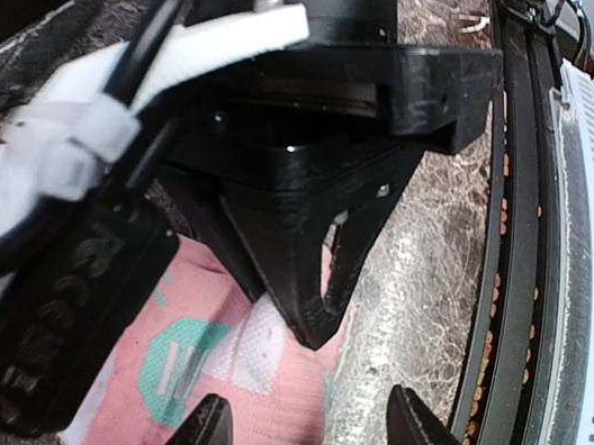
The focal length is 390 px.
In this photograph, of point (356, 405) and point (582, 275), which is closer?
point (356, 405)

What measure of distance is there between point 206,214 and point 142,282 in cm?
3.8

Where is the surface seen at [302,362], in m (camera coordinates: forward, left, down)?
(0.119, -0.002, 0.045)

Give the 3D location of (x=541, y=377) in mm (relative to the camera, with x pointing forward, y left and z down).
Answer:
(169, -132, 85)

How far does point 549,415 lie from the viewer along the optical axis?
15.9cm

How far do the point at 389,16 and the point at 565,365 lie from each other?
202mm

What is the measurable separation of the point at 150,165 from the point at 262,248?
1.28 inches

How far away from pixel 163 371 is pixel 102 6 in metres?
0.255

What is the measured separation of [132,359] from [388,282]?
0.119 meters

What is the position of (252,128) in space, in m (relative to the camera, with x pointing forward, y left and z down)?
(0.078, 0.009, -0.019)

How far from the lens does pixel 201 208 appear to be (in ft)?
0.320

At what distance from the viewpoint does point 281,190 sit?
0.072 metres

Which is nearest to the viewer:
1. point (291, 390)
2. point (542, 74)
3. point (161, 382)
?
point (291, 390)

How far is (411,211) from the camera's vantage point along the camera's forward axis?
198 mm

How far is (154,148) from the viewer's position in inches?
2.77

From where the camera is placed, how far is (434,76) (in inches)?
2.10

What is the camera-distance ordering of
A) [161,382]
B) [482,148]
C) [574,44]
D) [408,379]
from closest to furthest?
1. [161,382]
2. [408,379]
3. [482,148]
4. [574,44]

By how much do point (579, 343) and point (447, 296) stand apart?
0.096 meters

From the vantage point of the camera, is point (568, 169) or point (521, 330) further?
point (568, 169)

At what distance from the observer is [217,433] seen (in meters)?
0.077

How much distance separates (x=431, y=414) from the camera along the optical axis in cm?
7.3

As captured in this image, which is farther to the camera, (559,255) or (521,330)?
(559,255)

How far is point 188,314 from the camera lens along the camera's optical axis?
14.6 centimetres
